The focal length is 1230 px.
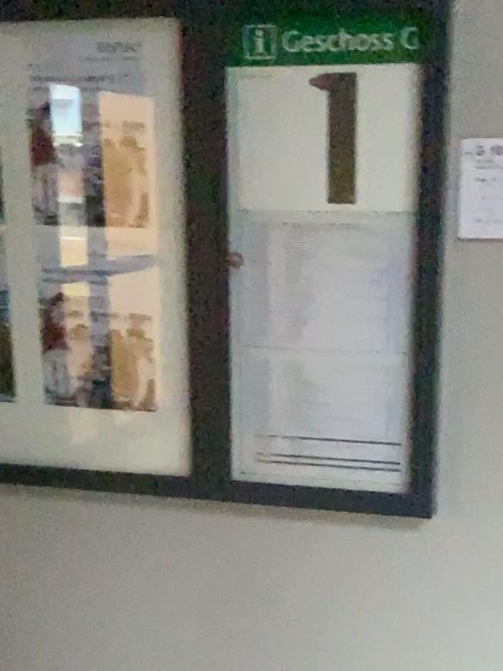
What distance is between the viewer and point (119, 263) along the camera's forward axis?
2947 mm

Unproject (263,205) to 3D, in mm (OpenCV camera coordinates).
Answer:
(27, -289, 2813)

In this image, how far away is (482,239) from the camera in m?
2.65

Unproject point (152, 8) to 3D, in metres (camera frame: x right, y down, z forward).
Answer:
(-0.21, -0.71, 2.83)

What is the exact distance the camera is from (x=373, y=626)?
285 cm

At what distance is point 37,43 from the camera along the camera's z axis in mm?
2933

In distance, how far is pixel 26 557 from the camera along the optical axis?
315cm

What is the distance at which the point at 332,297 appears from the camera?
2784 mm

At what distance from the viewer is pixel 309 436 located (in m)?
2.84

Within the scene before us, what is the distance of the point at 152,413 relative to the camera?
9.73ft

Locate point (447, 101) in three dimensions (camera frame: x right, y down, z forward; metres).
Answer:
(0.41, -0.49, 2.64)

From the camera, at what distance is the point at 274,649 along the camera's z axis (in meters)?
2.94
